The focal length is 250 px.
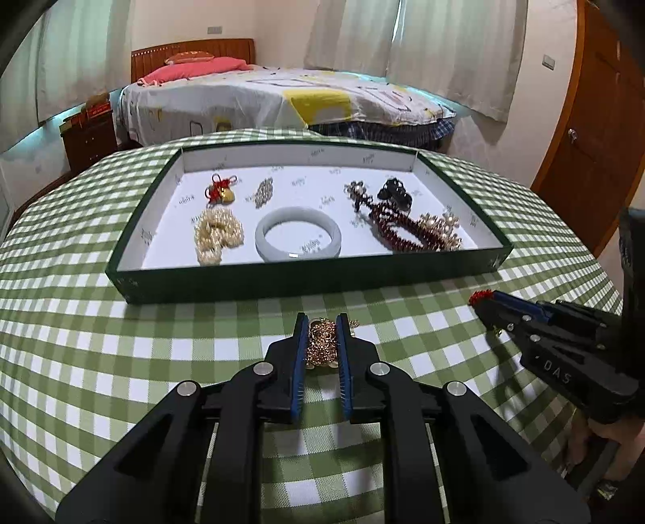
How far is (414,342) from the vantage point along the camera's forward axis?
149mm

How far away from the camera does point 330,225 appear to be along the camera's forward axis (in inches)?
8.28

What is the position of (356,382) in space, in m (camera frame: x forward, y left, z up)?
(0.072, -0.011, -0.039)

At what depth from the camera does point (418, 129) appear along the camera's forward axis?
3.317ft

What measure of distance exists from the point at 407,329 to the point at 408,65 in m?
1.829

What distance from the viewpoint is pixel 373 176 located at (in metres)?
0.310

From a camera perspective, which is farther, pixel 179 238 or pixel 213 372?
pixel 179 238

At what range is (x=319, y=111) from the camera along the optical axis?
51.0 centimetres

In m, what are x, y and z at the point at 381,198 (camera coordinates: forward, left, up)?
(0.269, -0.066, 0.069)

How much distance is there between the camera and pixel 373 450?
0.099 m

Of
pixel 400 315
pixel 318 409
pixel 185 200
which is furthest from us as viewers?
pixel 185 200

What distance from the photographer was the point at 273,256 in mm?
181

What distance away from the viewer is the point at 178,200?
0.747 feet

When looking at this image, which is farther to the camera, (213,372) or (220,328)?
(220,328)

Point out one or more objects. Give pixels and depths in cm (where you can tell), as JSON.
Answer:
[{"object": "wooden nightstand", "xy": [91, 139]}, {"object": "bed", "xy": [282, 101], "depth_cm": 43.2}, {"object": "wooden door", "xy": [593, 141]}, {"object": "pale jade bangle", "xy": [298, 239]}, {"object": "gold crystal brooch", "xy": [321, 343], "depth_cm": 12.1}, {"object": "dark green tray", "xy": [306, 278], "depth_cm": 15.2}]

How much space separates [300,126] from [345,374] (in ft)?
1.695

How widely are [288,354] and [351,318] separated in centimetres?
7.9

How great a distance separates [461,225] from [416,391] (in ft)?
0.812
